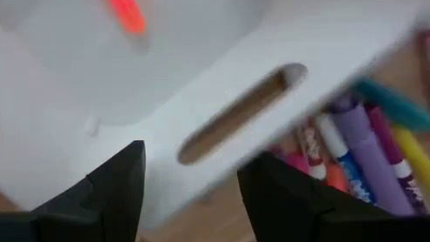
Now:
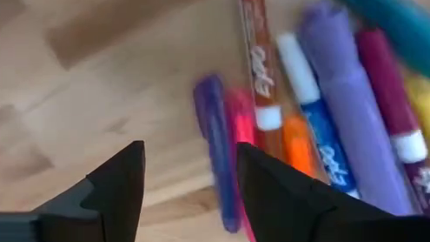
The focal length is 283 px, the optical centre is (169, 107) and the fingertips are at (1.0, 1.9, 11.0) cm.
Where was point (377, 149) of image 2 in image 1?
[386, 175]
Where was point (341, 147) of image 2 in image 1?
[364, 178]
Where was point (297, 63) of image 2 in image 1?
[332, 133]
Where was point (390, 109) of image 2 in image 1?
[388, 150]
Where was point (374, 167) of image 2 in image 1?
[385, 186]
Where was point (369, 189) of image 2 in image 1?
[384, 200]
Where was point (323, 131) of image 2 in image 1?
[352, 171]
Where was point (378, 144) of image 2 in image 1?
[386, 173]
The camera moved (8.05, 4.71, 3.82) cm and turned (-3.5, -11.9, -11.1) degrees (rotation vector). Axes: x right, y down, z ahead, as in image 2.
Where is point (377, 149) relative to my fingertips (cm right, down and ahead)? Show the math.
Same point in image 1: (386, 175)
Lens distortion: small
Corrected for the turn = (386, 175) rotated by (3.5, 11.9, 11.1) degrees = (472, 223)
Disparity in x = 472 − 377 = 95 px
Pixels from centre = 472 − 169 = 303 px
Depth = (focal length × move right − pixels from centre × move ahead) ÷ disparity = (283 × 8.05 − 303 × 3.82) ÷ 95 = (2278.15 − 1157.46) ÷ 95 = 1120.69 ÷ 95 = 11.8 cm
Right of the camera = (x − centre x) × depth ÷ focal length = (377 − 169) × 11.8 ÷ 283 = 8.7 cm
Down from the camera = (y − centre y) × depth ÷ focal length = (149 − 107) × 11.8 ÷ 283 = 1.8 cm
From the fingertips = (right, down, depth) − fingertips = (8.7, 1.8, 11.8) − (1.0, 1.9, 11.0) = (7.7, -0.1, 0.8) cm
If I closed now, would that point be between the fingertips? no
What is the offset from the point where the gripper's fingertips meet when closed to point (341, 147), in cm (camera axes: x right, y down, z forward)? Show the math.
Same point in image 1: (364, 178)
Lens distortion: small
Corrected for the turn = (364, 178) rotated by (3.5, 11.9, 11.1) degrees = (441, 219)
Disparity in x = 441 − 341 = 100 px
Pixels from centre = 441 − 169 = 272 px
Depth = (focal length × move right − pixels from centre × move ahead) ÷ disparity = (283 × 8.05 − 272 × 3.82) ÷ 100 = (2278.15 − 1039.04) ÷ 100 = 1239.11 ÷ 100 = 12.4 cm
Right of the camera ≈ 7.7 cm
Down from the camera ≈ 1.8 cm
From the fingertips = (right, down, depth) − fingertips = (7.7, 1.8, 12.4) − (1.0, 1.9, 11.0) = (6.7, -0.1, 1.4) cm
If I closed now, would that point be between the fingertips? no
